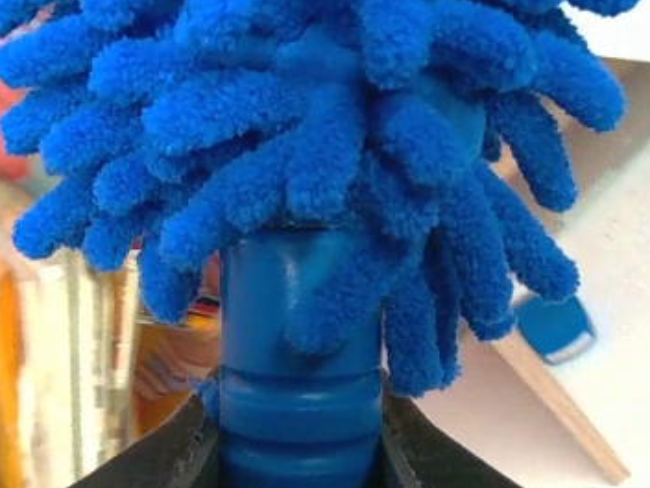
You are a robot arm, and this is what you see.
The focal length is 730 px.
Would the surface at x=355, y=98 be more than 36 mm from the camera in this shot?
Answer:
yes
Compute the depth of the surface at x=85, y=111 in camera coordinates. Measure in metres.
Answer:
0.096 m
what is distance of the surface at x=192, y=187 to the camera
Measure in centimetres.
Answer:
9.8 cm
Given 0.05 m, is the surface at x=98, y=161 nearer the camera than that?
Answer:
no
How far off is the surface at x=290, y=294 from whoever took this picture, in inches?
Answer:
3.8 in
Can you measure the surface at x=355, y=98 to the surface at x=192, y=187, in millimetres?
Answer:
25 mm
